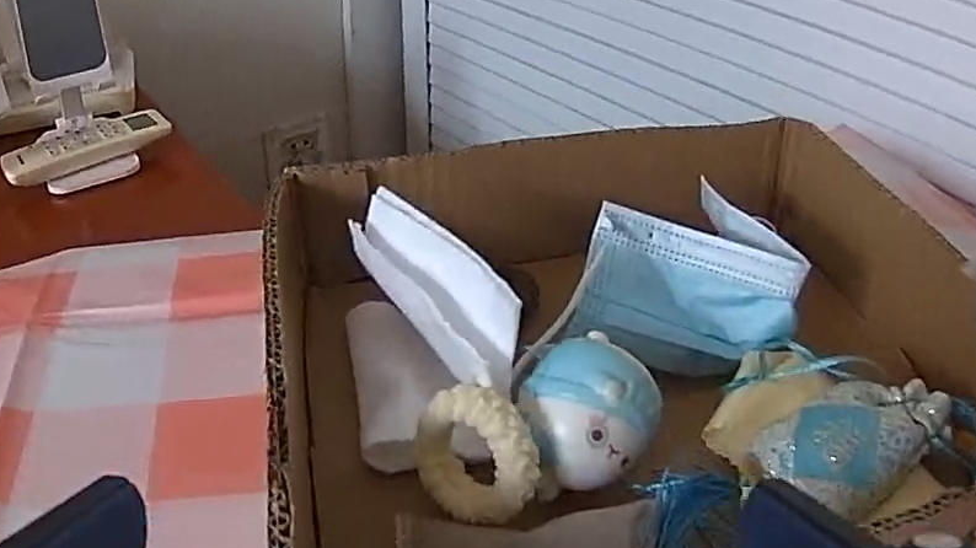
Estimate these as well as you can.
Query: Quick one: the blue face mask @ (686, 299) or the object @ (822, 440), which is farther out from the camera?
Result: blue face mask
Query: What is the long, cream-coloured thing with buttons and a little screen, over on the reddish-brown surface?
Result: A remote control
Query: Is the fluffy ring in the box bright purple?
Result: No, the ring is a pale cream or yellow colour.
Query: will need to grip the small blue-capped plush doll @ (598, 409), how wide is it
Answer in metres. A rough figure will do. Leave out the unit.
Result: 0.04
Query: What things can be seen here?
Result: A cardboard box holding a face mask, folded white material, a cream ring, a round animal-faced toy and small pouches, with a checked cloth, a remote control and a wall socket around it.
